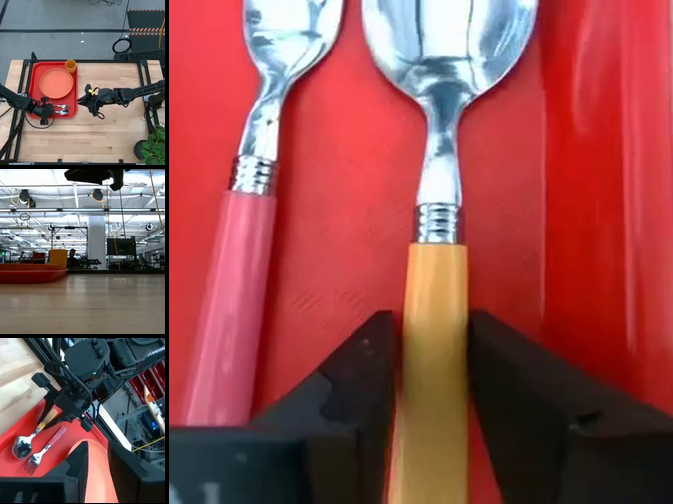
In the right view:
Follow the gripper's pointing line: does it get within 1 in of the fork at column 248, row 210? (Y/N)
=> N
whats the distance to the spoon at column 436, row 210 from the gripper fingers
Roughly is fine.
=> 3 cm
